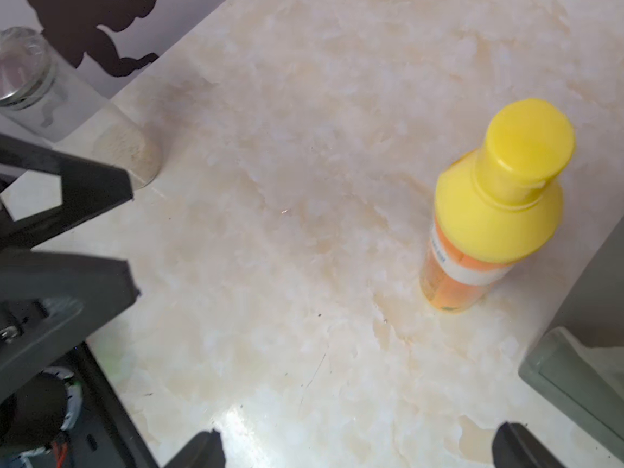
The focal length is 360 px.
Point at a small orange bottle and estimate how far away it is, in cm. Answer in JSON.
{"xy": [497, 191], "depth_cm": 13.4}
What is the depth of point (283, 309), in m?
0.36
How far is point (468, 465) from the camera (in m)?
0.30
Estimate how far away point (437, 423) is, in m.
0.31
